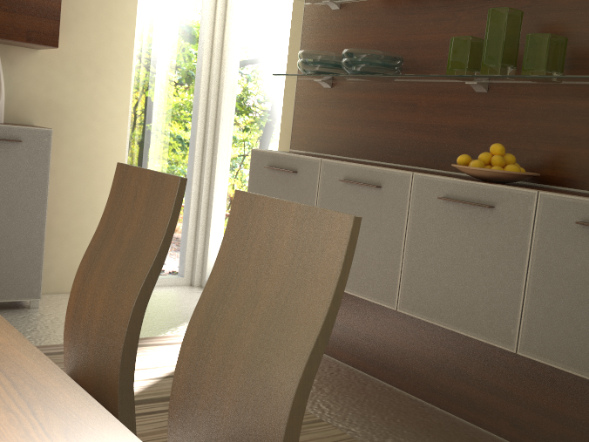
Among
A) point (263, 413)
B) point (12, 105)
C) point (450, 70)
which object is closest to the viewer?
point (263, 413)

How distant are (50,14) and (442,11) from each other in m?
2.15

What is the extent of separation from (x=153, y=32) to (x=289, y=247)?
4032 millimetres

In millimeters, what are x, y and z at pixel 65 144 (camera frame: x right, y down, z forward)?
(-1376, -463, 4752)

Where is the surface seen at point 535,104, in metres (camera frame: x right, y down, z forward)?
(0.95, -0.46, 3.00)

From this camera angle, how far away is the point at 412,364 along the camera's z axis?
353cm

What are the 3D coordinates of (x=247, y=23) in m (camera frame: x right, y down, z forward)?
(-0.31, -1.29, 5.08)

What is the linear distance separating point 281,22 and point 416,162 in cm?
167

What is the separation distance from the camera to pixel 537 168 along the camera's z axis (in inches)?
118

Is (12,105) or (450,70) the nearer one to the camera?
(450,70)

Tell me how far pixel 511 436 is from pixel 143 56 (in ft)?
11.0

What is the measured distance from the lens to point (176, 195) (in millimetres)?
1709

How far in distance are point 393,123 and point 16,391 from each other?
2905mm

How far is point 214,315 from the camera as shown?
4.78ft

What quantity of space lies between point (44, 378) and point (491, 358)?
245cm

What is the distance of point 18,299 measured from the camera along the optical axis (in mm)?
4389

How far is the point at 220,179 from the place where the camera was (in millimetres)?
5324

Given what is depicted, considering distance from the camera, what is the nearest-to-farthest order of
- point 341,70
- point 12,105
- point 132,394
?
point 132,394 < point 341,70 < point 12,105

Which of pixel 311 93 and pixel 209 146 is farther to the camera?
pixel 209 146

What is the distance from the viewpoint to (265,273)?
1395 millimetres

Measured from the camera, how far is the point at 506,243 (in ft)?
8.77

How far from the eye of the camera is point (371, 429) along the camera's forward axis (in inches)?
121

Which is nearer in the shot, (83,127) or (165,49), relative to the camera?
(83,127)
